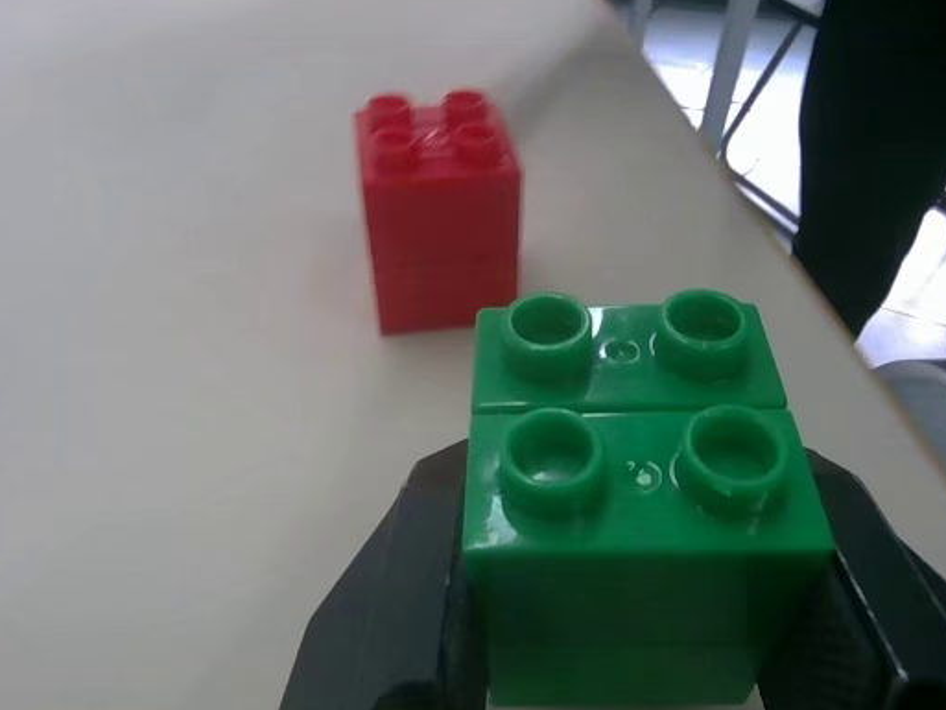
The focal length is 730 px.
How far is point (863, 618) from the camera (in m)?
0.061
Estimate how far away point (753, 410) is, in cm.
7.1
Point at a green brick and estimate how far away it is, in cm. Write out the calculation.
Position in the image: (692, 351)
Endpoints: (477, 354), (770, 348)
Span in pixels = √((770 − 477)² + (354 − 348)²) = 293 px
True span ≈ 3.4 cm
Depth = focal length × true span / span in pixels = 730 × 3.4 / 293 = 8.5 cm
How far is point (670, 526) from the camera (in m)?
0.067
